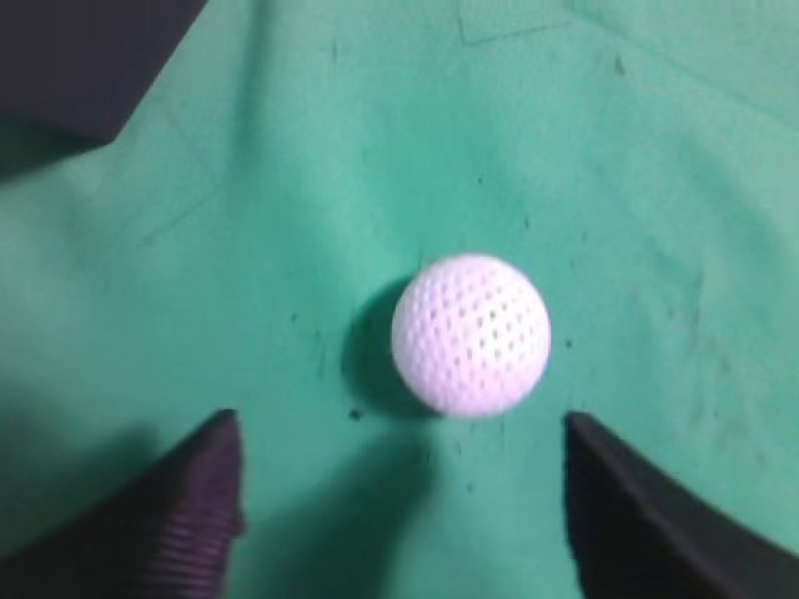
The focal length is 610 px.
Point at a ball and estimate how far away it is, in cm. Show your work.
Location: (471, 332)
Opposite edges: (471, 255), (471, 417)
Apparent size = 417 - 255 = 162 px
Physical size ≈ 4.0 cm
Distance from the camera = focal length · physical size / apparent size = 610 · 4.0 / 162 = 15.1 cm
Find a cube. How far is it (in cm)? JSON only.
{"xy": [88, 56], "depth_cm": 14.3}
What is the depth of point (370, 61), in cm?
17.8
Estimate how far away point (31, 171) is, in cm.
18.8
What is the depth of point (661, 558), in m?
0.075
